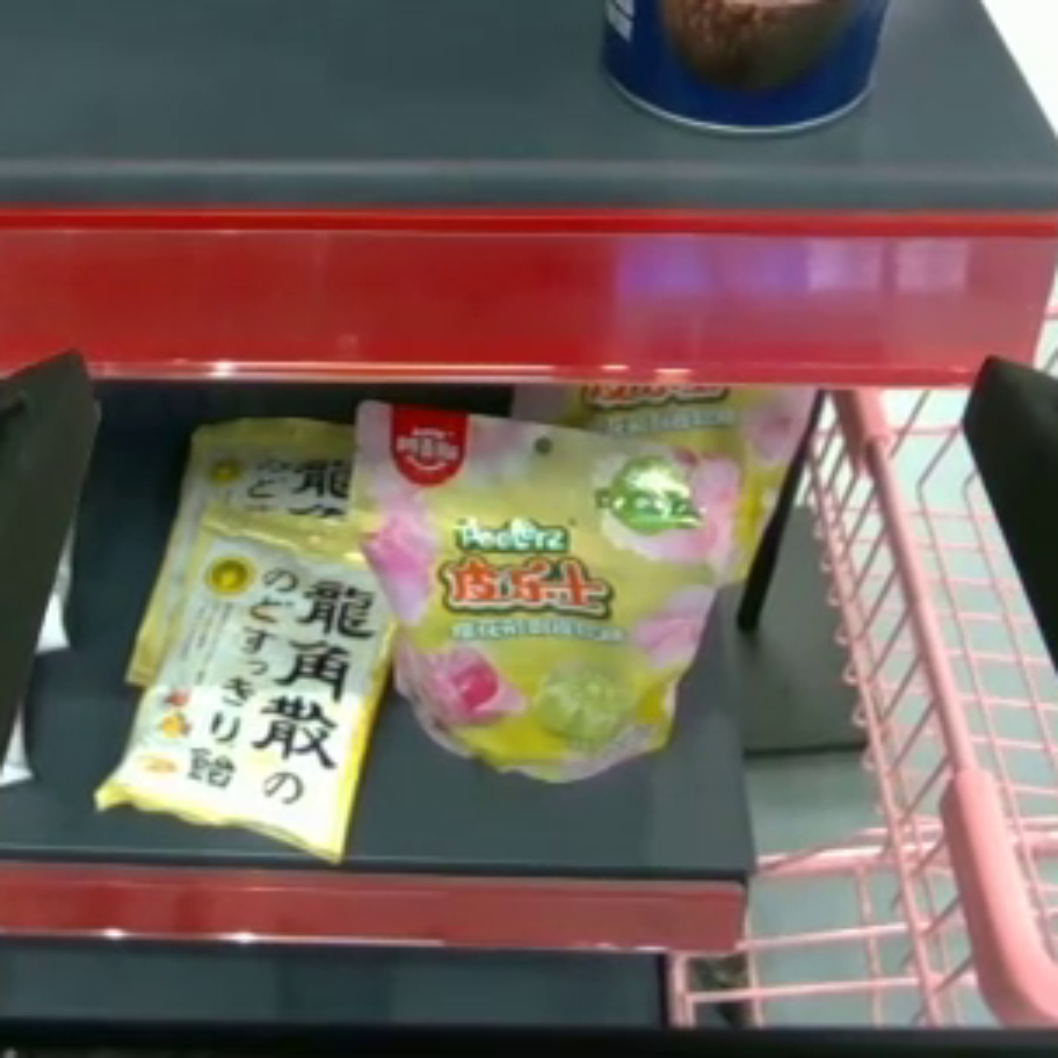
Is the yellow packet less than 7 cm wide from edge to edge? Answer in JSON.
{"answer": false}
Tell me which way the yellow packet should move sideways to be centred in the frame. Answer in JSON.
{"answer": "right"}
